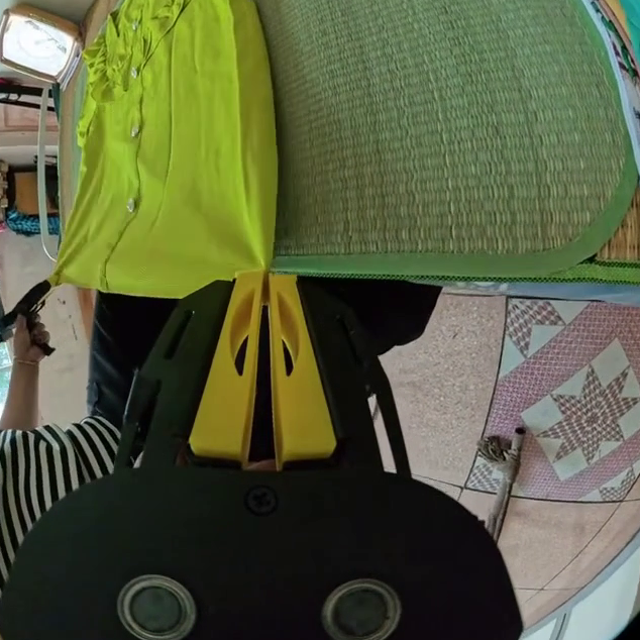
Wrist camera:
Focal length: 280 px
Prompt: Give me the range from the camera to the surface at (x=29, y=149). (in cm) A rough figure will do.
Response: 115

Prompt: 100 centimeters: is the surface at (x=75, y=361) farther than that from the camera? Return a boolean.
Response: true

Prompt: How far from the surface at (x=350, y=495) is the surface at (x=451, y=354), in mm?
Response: 848

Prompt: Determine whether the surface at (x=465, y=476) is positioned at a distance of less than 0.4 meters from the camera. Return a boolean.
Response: false

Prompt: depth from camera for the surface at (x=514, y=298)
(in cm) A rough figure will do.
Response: 67

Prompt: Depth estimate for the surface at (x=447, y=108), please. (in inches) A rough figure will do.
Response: 6

